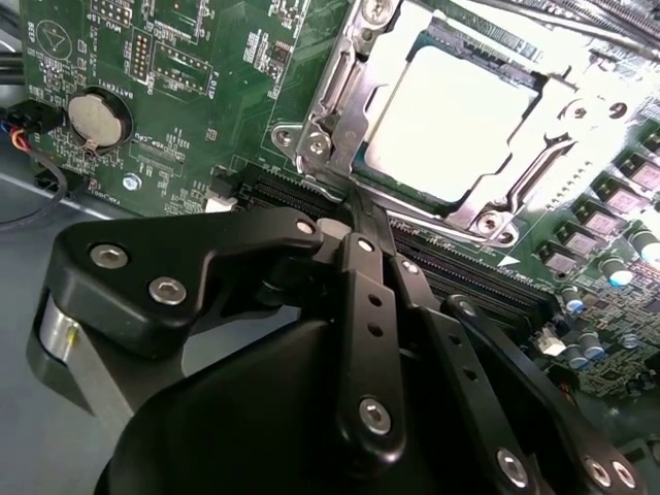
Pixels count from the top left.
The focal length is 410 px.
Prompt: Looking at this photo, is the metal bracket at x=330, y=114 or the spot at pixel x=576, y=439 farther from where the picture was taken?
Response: The metal bracket at x=330, y=114.

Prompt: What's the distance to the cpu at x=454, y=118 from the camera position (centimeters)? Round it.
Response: 13 centimetres.

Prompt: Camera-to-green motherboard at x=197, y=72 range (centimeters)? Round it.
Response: 14 centimetres.

